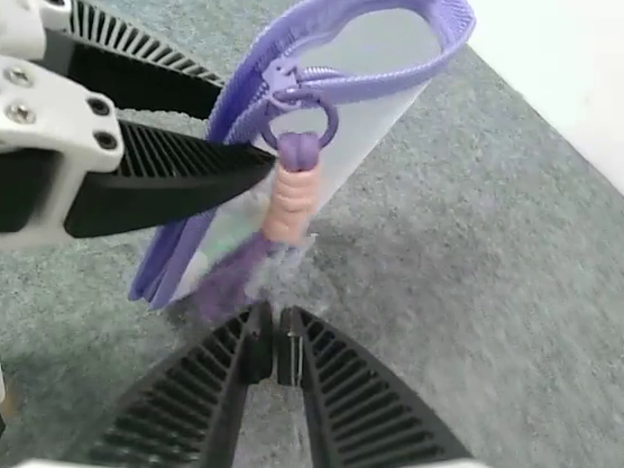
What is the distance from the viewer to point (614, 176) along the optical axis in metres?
0.46

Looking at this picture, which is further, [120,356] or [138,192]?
[120,356]

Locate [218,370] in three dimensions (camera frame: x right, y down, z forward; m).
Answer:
(-0.019, 0.028, 0.104)

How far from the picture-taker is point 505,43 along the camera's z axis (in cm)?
48.5

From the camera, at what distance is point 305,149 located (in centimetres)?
16.4

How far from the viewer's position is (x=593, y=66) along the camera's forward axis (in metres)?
0.43

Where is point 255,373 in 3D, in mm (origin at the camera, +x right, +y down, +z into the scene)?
(-13, 32, 118)

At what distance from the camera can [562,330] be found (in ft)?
1.25

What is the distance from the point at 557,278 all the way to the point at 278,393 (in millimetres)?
240

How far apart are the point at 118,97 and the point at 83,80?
1.1 cm

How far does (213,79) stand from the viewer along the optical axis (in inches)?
6.59

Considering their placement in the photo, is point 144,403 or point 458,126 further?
point 458,126

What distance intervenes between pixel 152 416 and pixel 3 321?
26.2 cm

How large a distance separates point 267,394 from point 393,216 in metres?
0.17

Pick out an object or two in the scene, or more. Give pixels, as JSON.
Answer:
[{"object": "purple tassel", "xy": [228, 284]}]

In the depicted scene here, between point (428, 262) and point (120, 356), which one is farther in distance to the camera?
point (428, 262)

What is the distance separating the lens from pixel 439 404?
1.090 feet

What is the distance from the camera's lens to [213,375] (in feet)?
0.33
